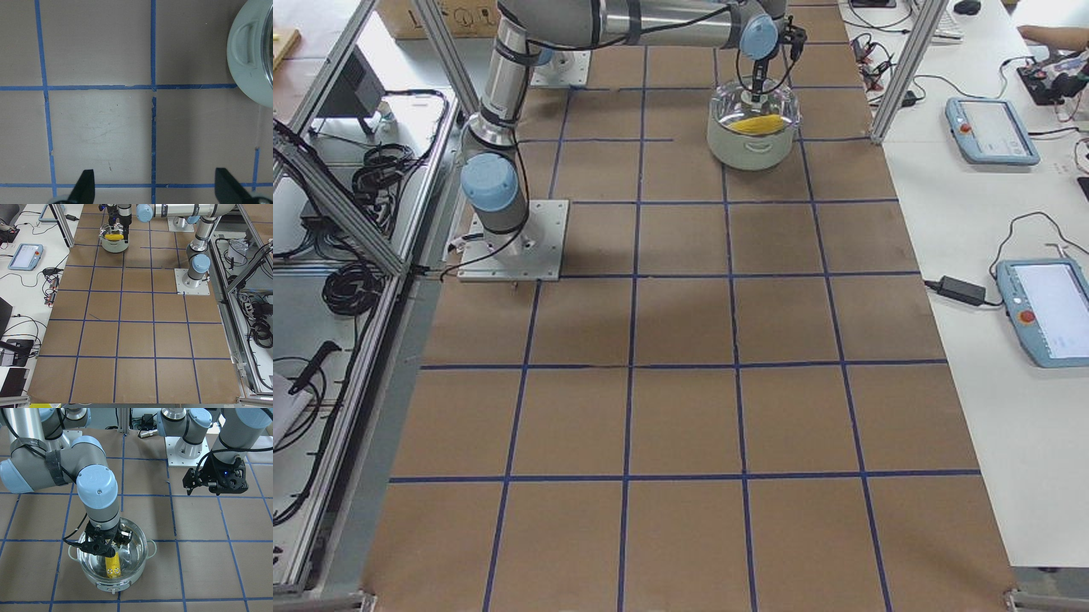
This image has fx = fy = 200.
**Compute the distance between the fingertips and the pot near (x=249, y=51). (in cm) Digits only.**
25.9

